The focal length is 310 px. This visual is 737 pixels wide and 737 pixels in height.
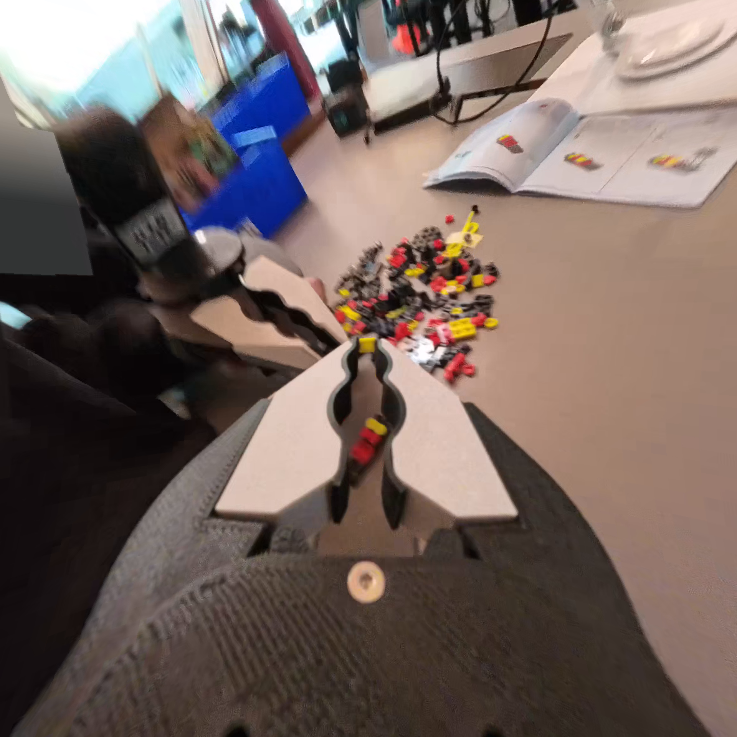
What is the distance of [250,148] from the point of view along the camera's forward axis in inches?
23.31

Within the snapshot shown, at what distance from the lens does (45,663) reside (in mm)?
151

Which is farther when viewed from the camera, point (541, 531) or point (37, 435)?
point (37, 435)

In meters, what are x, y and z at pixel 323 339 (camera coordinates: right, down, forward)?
(-0.027, -0.017, 0.186)

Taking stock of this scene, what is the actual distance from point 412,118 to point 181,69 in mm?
4863

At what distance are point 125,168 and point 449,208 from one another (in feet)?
0.933

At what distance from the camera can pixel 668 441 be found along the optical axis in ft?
0.492

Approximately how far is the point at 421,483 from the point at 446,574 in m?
0.021

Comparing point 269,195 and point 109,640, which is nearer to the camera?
point 109,640

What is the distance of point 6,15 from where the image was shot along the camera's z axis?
2863 mm

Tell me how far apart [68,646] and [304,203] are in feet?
1.930

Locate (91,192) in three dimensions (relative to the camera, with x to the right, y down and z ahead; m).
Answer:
(-0.143, -0.091, 0.160)

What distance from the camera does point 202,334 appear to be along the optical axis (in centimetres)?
18.6

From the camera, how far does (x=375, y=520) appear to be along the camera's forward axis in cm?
20.1

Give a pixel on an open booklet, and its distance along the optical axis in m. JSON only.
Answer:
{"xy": [578, 159], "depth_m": 0.275}

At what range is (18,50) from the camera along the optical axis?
117.22 inches

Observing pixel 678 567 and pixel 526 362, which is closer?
pixel 678 567

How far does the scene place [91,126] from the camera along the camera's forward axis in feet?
0.482

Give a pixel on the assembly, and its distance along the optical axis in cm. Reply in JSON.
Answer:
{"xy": [369, 442], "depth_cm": 22.6}
